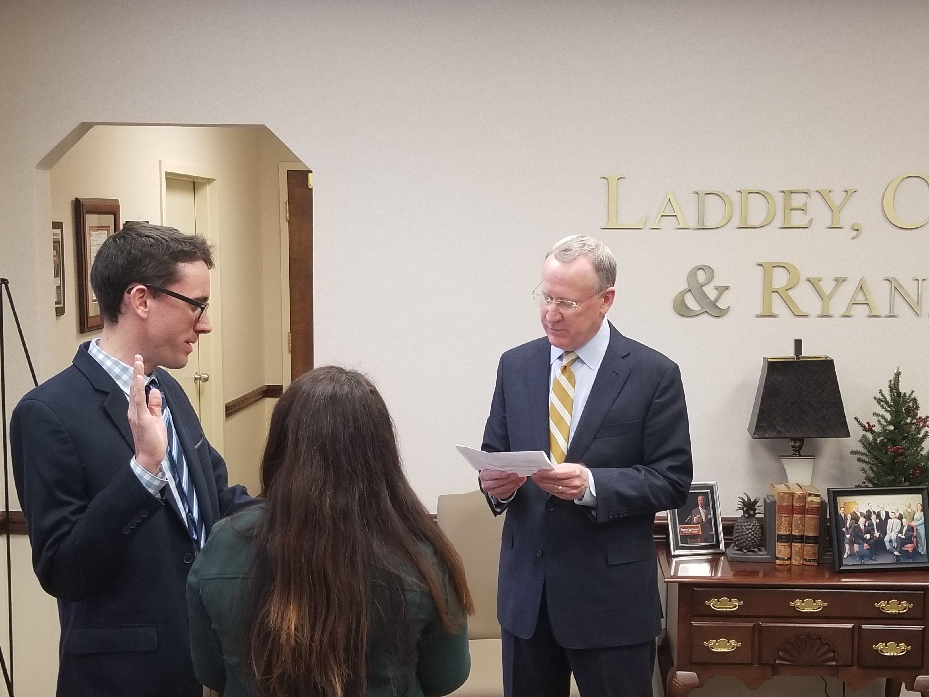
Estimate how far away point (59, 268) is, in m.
4.258
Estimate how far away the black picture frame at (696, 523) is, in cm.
399.2
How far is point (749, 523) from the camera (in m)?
3.938
